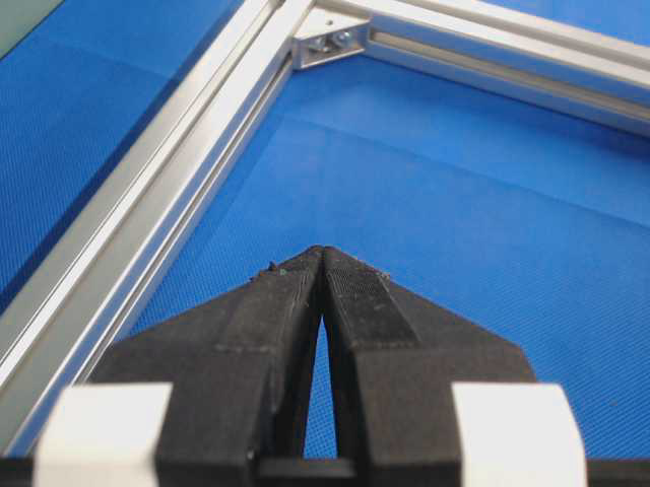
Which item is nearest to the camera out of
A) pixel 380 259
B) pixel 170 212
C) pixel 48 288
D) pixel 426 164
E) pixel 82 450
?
pixel 82 450

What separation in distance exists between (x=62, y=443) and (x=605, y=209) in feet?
0.90

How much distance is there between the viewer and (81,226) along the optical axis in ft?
0.75

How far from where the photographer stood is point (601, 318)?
0.833 feet

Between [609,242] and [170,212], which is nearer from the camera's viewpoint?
[170,212]

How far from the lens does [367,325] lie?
0.289 ft

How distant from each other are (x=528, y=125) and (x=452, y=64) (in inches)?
1.91

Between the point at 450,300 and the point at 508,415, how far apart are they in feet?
0.63

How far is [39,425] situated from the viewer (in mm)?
190

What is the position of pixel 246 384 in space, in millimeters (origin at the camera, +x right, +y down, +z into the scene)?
(-7, 16, 71)

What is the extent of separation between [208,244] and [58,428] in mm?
200

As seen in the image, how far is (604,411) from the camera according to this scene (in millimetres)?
230

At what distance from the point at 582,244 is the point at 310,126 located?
133mm

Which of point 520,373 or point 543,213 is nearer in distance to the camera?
point 520,373

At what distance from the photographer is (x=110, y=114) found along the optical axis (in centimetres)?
30.4

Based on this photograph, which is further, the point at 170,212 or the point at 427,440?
the point at 170,212

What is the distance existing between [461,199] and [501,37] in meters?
0.09

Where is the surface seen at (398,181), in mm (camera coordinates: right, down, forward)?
(38, -26, 290)

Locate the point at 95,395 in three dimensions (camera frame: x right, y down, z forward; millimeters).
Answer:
(-23, 17, 69)

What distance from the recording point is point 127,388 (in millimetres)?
70

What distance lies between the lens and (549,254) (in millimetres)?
271

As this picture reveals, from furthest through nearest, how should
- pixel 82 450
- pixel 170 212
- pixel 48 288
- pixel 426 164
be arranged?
pixel 426 164 → pixel 170 212 → pixel 48 288 → pixel 82 450

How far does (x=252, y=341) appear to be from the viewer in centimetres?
8.2
